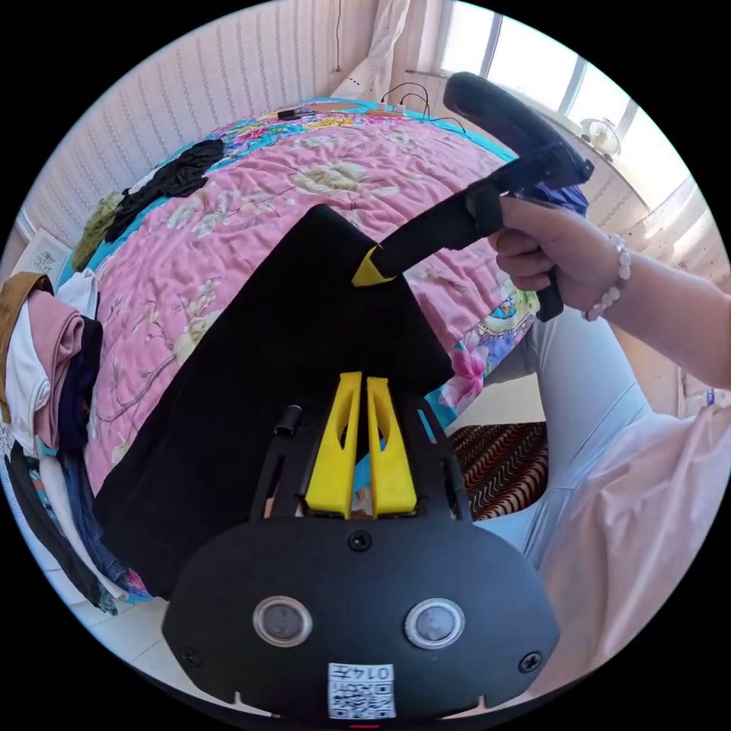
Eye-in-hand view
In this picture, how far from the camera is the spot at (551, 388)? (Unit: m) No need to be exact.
~0.33 m
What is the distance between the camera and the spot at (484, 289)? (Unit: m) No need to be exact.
~0.32 m
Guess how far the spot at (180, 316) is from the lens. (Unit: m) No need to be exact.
~0.26 m
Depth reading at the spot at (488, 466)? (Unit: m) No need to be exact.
~0.45 m
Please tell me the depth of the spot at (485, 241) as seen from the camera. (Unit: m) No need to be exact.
~0.34 m
